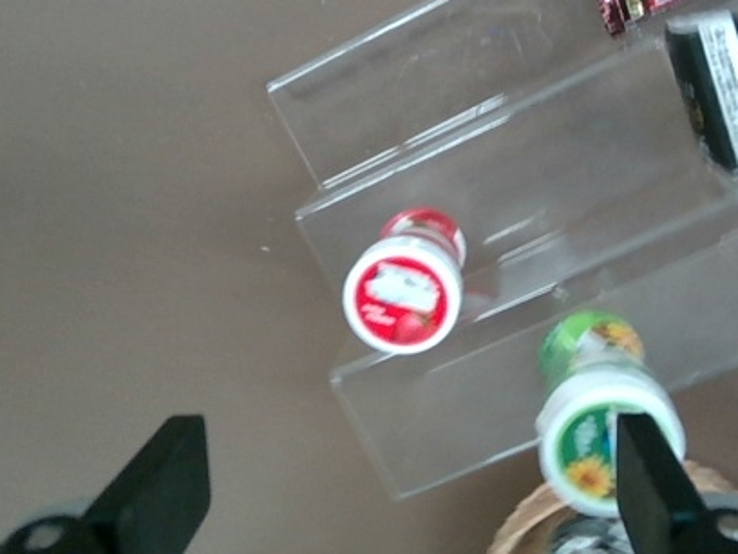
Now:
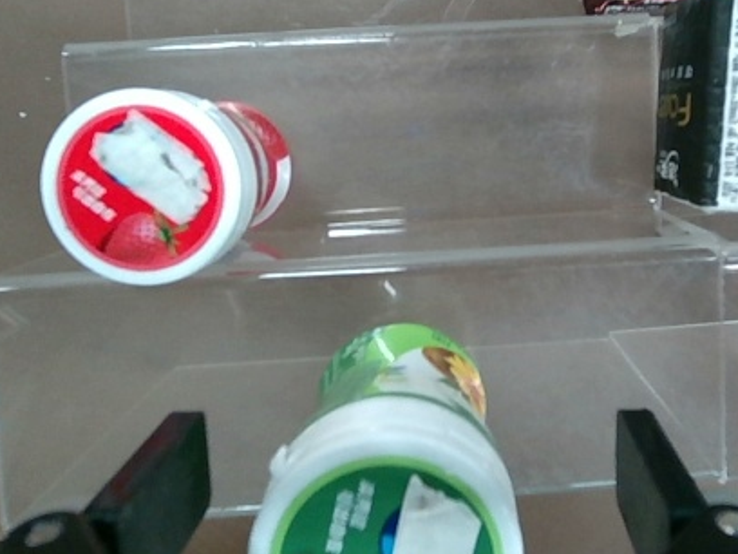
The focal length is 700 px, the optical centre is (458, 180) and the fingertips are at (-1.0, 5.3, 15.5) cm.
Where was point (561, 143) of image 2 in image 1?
[629, 148]
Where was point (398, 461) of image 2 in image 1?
[600, 402]
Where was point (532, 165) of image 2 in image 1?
[615, 169]
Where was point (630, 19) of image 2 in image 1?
[644, 46]
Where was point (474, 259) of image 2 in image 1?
[599, 261]
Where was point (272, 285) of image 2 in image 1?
[488, 320]
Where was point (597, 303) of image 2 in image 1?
[685, 257]
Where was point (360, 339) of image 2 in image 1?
[552, 333]
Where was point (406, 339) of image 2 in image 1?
[578, 325]
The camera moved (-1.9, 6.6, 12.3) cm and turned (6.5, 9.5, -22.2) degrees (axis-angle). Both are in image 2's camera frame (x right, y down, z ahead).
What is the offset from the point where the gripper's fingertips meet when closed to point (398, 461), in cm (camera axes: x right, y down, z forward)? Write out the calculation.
In image 1: (600, 402)
Lens distortion: small
Without the rotation = (600, 402) rotated by (-6.5, -9.5, 22.2) degrees = (376, 505)
Disparity in y = 505 − 461 = 44 px
Pixels from centre = 505 − 180 = 325 px
Depth = (focal length × move down − pixels from centre × move ahead) ÷ disparity = (700 × 6.6 − 325 × 12.3) ÷ 44 = (4620 − 3997.5) ÷ 44 = 622.5 ÷ 44 = 14.1 cm
Right of the camera = (x − centre x) × depth ÷ focal length = (398 − 458) × 14.1 ÷ 700 = -1.2 cm
Down from the camera = (y − centre y) × depth ÷ focal length = (461 − 180) × 14.1 ÷ 700 = 5.7 cm
Offset = (right, down, depth) − fingertips = (-1.2, 5.7, 14.1) − (-1.0, 5.3, 15.5) = (-0.2, 0.4, -1.4) cm
If I closed now, would that point be between the fingertips? yes
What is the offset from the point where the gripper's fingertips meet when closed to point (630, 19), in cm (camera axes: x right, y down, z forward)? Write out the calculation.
In image 1: (644, 46)
Lens distortion: small
Without the rotation = (644, 46) rotated by (-6.5, -9.5, 22.2) degrees = (545, 183)
Disparity in y = 183 − 19 = 164 px
Pixels from centre = 183 − 180 = 3 px
Depth = (focal length × move down − pixels from centre × move ahead) ÷ disparity = (700 × 6.6 − 3 × 12.3) ÷ 164 = (4620 − 36.9) ÷ 164 = 4583.1 ÷ 164 = 27.9 cm
Right of the camera = (x − centre x) × depth ÷ focal length = (630 − 458) × 27.9 ÷ 700 = 6.9 cm
Down from the camera = (y − centre y) × depth ÷ focal length = (19 − 180) × 27.9 ÷ 700 = -6.4 cm
Offset = (right, down, depth) − fingertips = (6.9, -6.4, 27.9) − (-1.0, 5.3, 15.5) = (7.9, -11.7, 12.4) cm
If I closed now, would that point be between the fingertips? no
